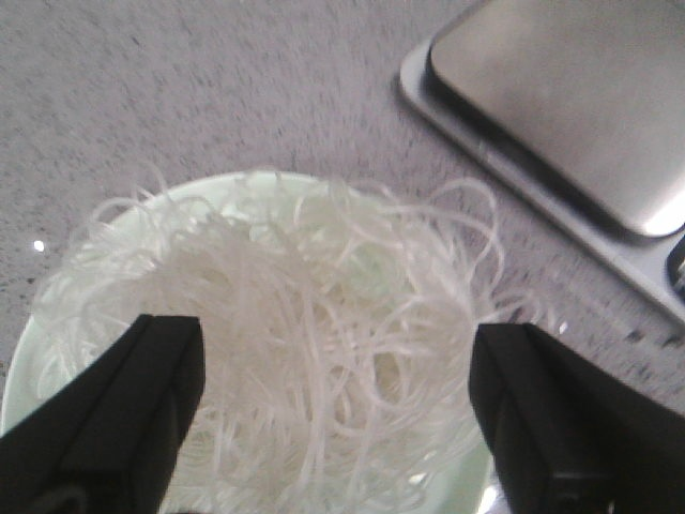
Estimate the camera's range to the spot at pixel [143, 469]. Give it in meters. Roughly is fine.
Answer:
roughly 0.07 m
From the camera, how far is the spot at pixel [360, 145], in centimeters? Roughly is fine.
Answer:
roughly 27 cm
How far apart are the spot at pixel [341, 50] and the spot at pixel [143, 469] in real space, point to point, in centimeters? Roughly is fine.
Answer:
roughly 26 cm
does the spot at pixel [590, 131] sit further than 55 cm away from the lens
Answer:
no
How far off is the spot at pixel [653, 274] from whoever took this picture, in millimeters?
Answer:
roughly 236 mm
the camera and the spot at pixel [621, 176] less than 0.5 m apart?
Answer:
yes
